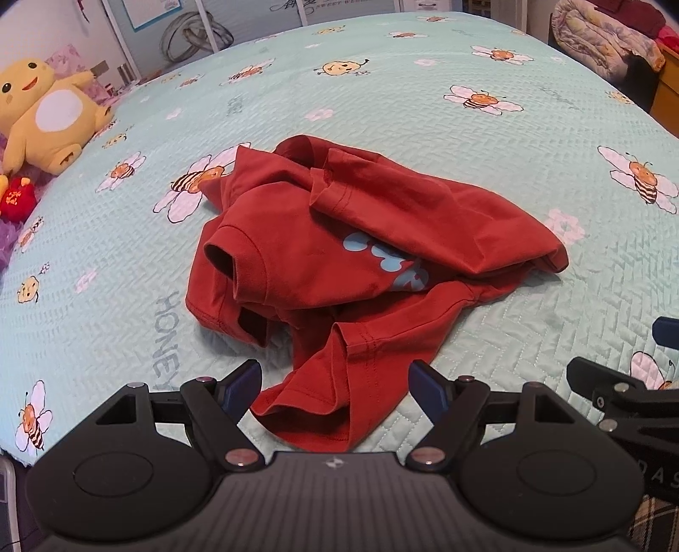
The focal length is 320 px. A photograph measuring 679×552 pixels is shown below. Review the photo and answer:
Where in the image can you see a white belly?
(47, 115)

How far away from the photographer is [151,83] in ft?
3.710

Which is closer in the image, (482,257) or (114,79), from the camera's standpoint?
(482,257)

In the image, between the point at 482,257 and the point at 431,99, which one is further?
the point at 431,99

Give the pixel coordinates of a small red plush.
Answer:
(17, 200)

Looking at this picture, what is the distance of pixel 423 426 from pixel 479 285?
129mm

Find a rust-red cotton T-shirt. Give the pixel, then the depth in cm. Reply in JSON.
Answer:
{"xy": [340, 255], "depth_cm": 24.5}

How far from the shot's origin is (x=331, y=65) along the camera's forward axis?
0.664 metres

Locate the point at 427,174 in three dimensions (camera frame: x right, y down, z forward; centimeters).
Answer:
(11.8, -14.5, 37.1)

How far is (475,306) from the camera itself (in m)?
0.267

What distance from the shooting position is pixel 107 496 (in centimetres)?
4.0

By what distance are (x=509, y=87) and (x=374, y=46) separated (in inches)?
17.40

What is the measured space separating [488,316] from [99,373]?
17.26 inches

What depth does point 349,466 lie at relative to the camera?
0.190 feet

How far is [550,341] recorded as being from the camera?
9.00 inches

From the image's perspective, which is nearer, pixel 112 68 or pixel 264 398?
pixel 264 398

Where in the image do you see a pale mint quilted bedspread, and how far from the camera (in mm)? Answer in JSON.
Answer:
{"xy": [425, 85], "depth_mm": 526}

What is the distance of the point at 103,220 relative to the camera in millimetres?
488

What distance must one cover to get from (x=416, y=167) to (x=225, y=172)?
0.295 meters

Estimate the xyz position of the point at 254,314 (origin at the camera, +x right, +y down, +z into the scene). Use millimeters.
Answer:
(-67, 21, 257)

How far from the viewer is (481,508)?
0.042m
